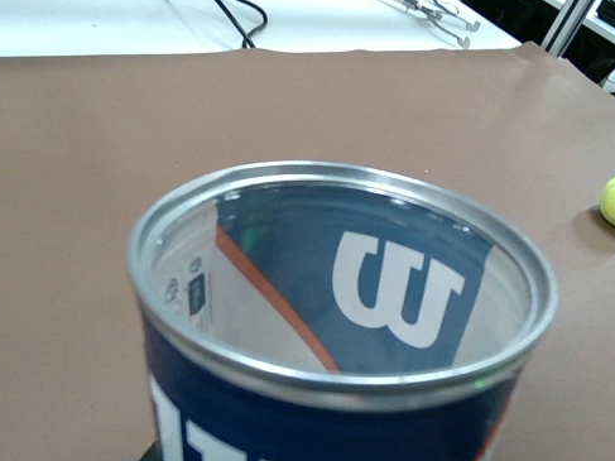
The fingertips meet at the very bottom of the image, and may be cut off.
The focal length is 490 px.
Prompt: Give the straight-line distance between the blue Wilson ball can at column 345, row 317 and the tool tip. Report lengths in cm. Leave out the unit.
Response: 4.9

